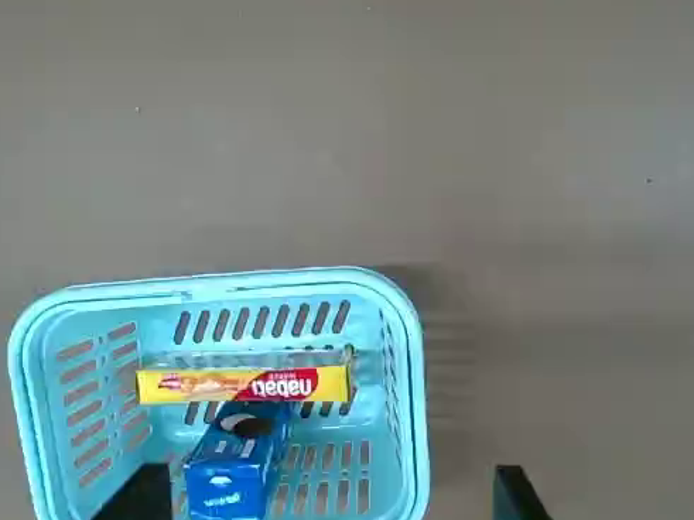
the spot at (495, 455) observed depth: 59.8 cm
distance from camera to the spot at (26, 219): 60.4 cm
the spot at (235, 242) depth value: 59.3 cm
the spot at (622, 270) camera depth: 57.1 cm
